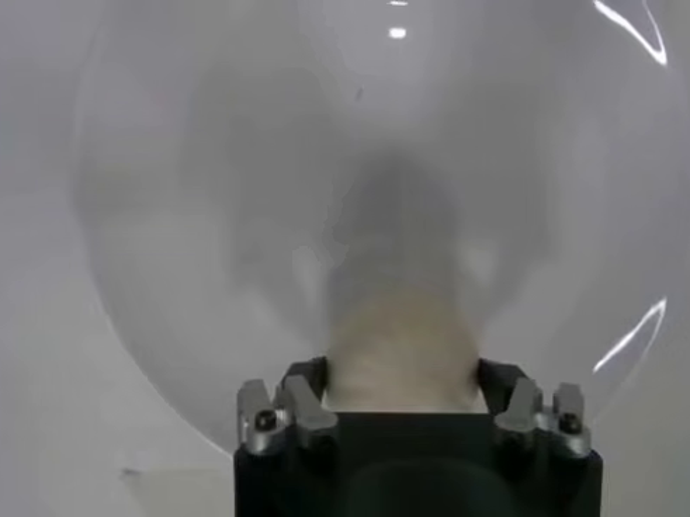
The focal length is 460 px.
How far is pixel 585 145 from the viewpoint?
0.252 meters

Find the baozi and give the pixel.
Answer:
(401, 344)

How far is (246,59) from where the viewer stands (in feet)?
0.768

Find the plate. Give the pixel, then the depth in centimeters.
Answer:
(208, 211), 23.9 centimeters

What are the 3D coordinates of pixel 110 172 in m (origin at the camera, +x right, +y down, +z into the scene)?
(-0.110, -0.041, 0.225)

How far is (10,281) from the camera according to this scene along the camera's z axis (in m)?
0.239

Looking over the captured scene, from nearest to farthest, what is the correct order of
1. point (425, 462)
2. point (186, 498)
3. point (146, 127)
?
1. point (425, 462)
2. point (146, 127)
3. point (186, 498)

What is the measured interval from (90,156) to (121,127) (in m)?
0.020

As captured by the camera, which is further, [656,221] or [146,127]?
[656,221]

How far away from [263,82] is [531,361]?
0.213 meters

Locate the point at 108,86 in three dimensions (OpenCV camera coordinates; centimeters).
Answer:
(-10.8, -7.9, 22.0)

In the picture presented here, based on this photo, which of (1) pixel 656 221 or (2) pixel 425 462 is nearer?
(2) pixel 425 462

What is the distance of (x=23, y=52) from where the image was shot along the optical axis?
234 mm

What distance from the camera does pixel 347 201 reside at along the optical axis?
0.807 feet

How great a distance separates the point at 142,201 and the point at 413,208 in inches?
5.38

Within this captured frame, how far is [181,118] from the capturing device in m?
0.232

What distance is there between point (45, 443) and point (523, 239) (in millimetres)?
274

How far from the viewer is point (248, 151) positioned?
0.239 meters

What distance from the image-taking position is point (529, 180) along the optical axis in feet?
0.828
